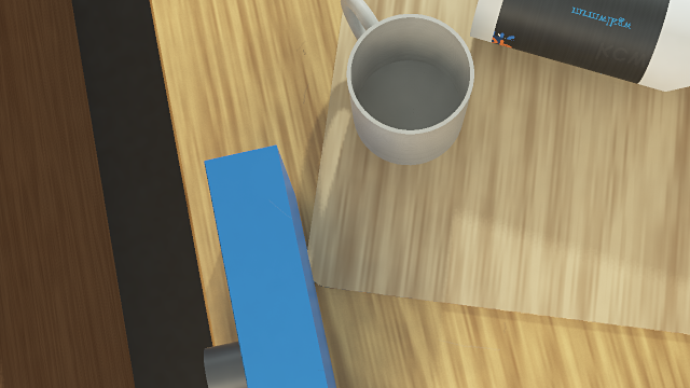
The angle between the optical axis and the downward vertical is 14 deg.
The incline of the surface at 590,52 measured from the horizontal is 66 deg.
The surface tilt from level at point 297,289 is 0 deg.
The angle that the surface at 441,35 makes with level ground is 89 deg.
